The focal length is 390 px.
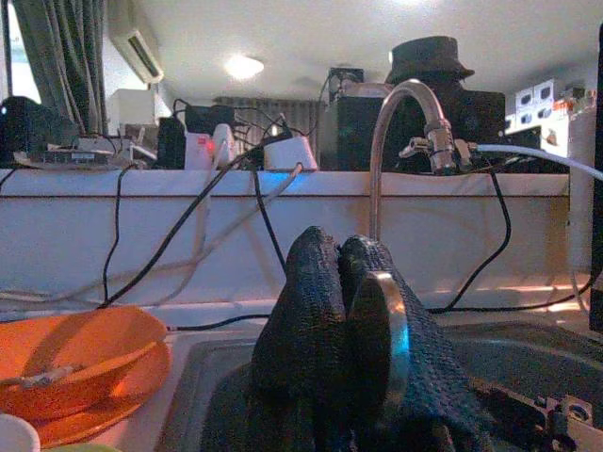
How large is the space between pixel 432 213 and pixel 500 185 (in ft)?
0.393

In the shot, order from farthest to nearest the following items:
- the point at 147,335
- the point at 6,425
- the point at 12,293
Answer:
1. the point at 12,293
2. the point at 147,335
3. the point at 6,425

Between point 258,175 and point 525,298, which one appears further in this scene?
point 525,298

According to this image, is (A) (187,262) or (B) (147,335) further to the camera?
(A) (187,262)

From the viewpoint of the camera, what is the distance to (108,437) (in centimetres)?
32.1

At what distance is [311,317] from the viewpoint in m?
0.064

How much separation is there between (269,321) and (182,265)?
0.529 metres

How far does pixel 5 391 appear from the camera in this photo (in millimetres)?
282

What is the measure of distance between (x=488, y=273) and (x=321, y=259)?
658 mm

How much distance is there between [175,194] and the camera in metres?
0.539

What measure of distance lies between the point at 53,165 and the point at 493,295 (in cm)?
69.9

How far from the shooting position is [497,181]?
0.616 metres

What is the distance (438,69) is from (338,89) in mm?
196

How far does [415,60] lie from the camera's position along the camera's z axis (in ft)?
2.445

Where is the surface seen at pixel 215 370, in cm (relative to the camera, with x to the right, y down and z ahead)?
(-10.5, 17.1, 44.6)

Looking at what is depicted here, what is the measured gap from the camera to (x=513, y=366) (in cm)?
52.7

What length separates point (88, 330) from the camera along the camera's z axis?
1.443 ft

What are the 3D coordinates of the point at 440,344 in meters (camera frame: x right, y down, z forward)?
(0.023, 0.020, 0.064)

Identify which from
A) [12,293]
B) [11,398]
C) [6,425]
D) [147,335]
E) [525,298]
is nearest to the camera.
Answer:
[6,425]

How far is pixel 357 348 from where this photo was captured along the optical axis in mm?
63

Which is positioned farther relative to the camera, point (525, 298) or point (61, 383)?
point (525, 298)

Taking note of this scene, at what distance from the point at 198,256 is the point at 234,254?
0.053m

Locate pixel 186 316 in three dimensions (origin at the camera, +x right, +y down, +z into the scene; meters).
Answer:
(-0.176, 0.135, 0.564)
